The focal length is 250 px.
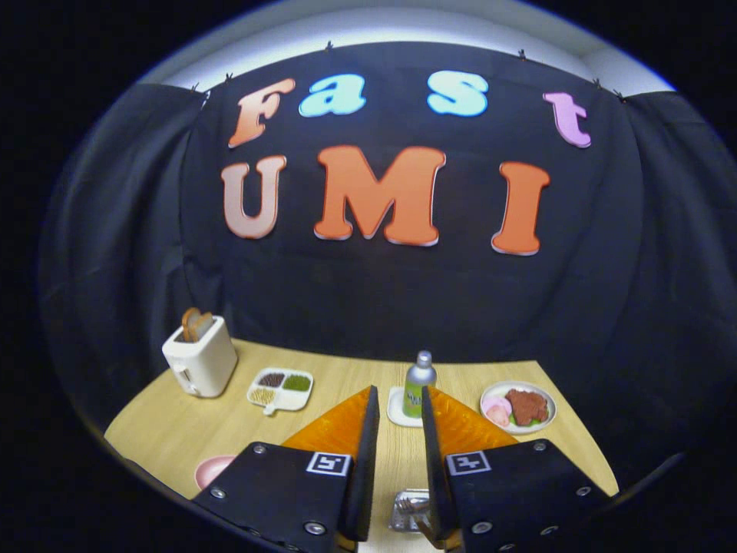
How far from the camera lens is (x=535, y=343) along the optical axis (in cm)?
69.9

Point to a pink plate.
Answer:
(213, 471)

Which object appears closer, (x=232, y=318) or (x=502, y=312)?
(x=502, y=312)

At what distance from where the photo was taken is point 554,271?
23.89 inches

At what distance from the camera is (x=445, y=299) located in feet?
2.339

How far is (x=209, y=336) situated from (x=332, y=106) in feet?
2.644

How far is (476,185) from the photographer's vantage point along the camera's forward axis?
0.589 meters

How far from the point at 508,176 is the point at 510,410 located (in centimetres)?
68.9

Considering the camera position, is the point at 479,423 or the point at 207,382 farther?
the point at 207,382

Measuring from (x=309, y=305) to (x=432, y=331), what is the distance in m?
0.417

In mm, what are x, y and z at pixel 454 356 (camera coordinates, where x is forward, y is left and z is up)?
(773, -284, -311)

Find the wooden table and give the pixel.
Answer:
(165, 430)

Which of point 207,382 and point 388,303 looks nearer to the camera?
point 207,382

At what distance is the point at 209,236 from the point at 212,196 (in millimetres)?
181

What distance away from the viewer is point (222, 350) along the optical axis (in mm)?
566

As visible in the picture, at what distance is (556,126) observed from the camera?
45.8 centimetres

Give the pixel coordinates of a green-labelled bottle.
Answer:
(418,389)

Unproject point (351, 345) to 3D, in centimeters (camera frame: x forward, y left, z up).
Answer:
(84.2, 6.4, -27.1)

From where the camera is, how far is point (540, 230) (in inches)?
22.96

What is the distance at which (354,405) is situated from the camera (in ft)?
0.387

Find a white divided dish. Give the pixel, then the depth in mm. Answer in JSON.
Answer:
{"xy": [280, 388], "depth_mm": 552}
